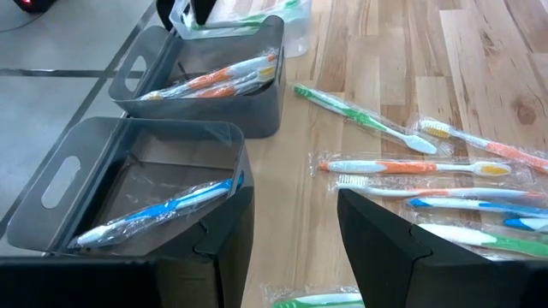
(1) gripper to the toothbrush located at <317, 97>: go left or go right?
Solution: right
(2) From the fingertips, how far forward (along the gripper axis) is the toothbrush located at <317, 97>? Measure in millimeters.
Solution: 280
